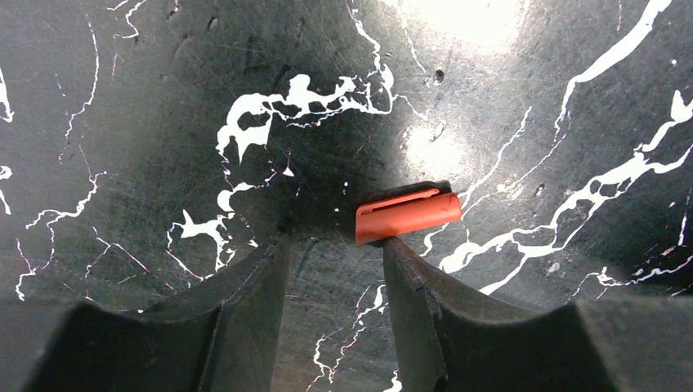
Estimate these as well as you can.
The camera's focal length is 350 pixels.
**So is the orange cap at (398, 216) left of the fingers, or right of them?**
right

